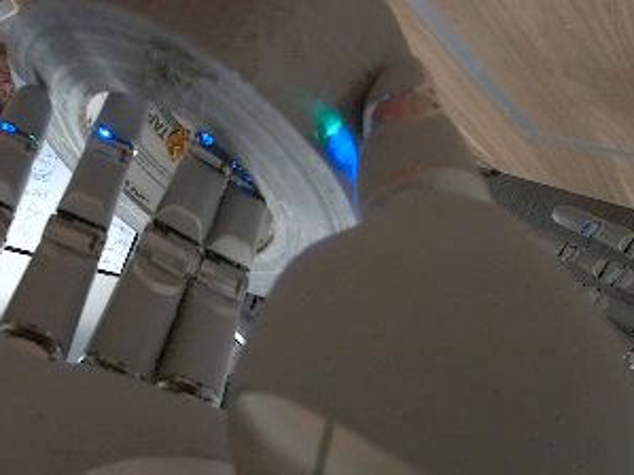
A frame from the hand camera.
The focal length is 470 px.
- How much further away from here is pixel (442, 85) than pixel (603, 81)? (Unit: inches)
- Relative to the camera, pixel (442, 85) is deeper than pixel (603, 81) by 5.4 inches.
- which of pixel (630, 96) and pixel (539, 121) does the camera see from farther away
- Of pixel (630, 96) and pixel (539, 121), the one farther from the camera is pixel (539, 121).
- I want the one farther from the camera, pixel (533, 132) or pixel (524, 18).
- In this photo, of pixel (533, 132) and pixel (524, 18), the more distant one is pixel (533, 132).
